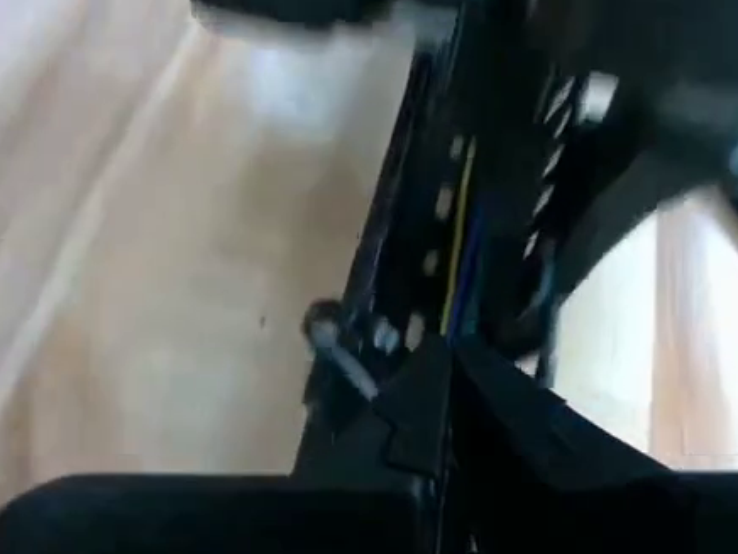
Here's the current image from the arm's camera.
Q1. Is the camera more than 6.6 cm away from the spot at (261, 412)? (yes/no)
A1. yes

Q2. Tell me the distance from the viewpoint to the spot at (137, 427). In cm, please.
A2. roughly 14.4 cm

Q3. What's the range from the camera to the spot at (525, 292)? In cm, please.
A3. roughly 13.4 cm

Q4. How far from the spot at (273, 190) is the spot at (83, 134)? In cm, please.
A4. roughly 5.7 cm

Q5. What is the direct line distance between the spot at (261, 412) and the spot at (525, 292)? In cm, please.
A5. roughly 7.7 cm

